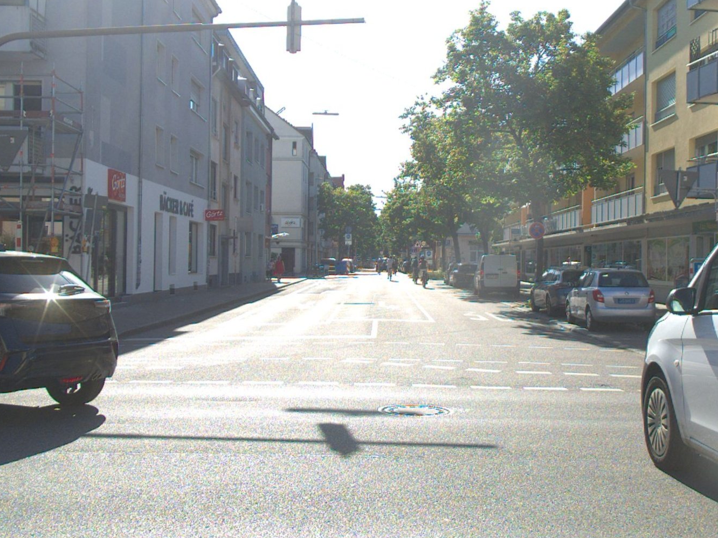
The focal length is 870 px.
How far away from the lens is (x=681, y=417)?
6.11 m

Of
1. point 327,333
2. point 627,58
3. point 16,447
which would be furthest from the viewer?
point 627,58

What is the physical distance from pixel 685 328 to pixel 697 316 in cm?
72

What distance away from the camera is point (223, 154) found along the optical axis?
44.5 m

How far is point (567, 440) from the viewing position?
7.38 m

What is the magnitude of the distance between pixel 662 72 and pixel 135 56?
19.6m

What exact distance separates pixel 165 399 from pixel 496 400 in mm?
3572

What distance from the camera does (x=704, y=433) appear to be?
5.72 meters

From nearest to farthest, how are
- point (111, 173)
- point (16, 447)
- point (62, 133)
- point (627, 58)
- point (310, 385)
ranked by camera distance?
point (16, 447), point (310, 385), point (62, 133), point (111, 173), point (627, 58)

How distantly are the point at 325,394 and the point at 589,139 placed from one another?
70.2ft

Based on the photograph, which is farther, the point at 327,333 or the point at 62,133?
the point at 62,133

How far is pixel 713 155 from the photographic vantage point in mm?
25435

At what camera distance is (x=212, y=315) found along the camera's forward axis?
2664 cm

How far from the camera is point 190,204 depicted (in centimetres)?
3536

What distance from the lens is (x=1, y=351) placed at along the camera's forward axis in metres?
7.36

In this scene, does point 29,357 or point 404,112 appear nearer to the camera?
point 29,357

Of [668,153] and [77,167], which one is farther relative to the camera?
[668,153]

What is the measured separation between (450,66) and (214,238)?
15.8 metres

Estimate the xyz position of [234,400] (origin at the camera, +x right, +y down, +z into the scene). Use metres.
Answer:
(-1.35, 1.36, 9.54)

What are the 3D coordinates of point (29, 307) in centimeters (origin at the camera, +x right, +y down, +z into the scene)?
(-280, 31, 747)

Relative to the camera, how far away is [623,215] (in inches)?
1504

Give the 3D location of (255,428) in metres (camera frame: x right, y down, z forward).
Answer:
(-0.92, 1.35, 7.79)

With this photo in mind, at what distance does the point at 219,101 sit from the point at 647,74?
781 inches
